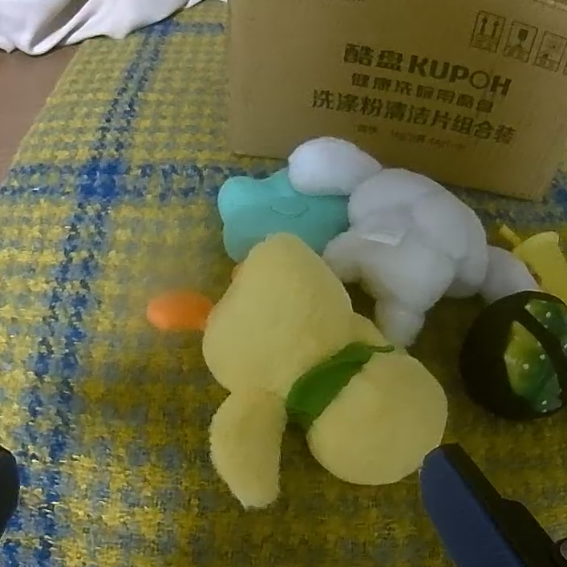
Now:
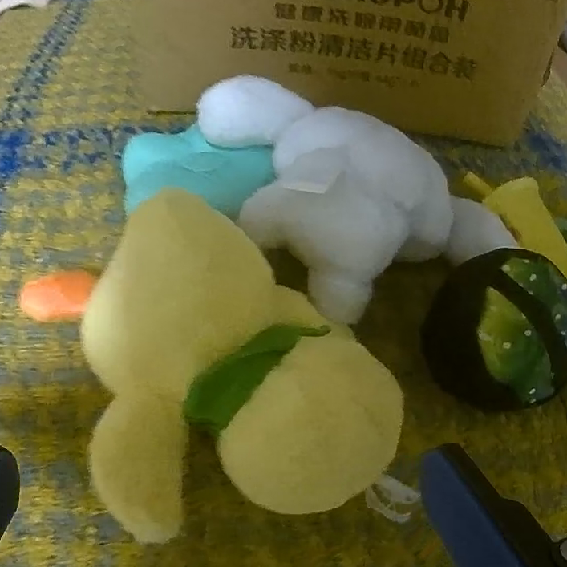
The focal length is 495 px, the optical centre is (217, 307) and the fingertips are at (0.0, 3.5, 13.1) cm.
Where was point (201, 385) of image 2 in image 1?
[300, 386]
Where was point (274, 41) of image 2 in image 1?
[348, 104]
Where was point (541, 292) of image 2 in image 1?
[554, 326]
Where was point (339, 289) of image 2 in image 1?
[400, 318]
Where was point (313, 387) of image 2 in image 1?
[383, 391]
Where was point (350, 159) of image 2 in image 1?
[412, 216]
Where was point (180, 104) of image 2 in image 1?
[262, 150]
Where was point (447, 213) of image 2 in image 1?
[485, 261]
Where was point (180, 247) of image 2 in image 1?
[292, 281]
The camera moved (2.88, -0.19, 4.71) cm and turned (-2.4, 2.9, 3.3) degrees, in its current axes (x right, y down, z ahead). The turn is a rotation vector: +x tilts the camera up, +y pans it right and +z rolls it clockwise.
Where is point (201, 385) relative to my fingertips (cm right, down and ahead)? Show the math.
Same point in image 1: (300, 386)
Lens distortion: small
Corrected for the turn = (300, 386) rotated by (2.4, -2.9, -3.3) degrees = (278, 360)
Disparity in x = 278 - 201 = 77 px
Pixels from centre = 278 - 217 = 61 px
Depth = (focal length × move right - pixels from centre × move ahead) / disparity = (495 × 2.88 - 61 × 4.71) / 77 = (1425.6 - 287.31) / 77 = 1138.29 / 77 = 14.8 cm
Right of the camera = (x - centre x) × depth / focal length = (201 - 217) × 14.8 / 495 = -0.5 cm
Down from the camera = (y - centre y) × depth / focal length = (385 - 307) × 14.8 / 495 = 2.3 cm
From the fingertips = (right, down, depth) - fingertips = (-0.5, 2.3, 14.8) - (0.0, 3.5, 13.1) = (-0.5, -1.2, 1.7) cm
Would the fingertips close on that exact spot? no
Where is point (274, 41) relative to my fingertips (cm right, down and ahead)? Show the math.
Same point in image 1: (348, 104)
Lens distortion: too large to triangulate
Depth ≈ 22.6 cm
Right of the camera ≈ 2.9 cm
Down from the camera ≈ -13.7 cm
From the fingertips = (right, down, depth) - fingertips = (2.9, -13.7, 22.6) - (0.0, 3.5, 13.1) = (2.9, -17.2, 9.5) cm
Would the fingertips close on that exact spot? no
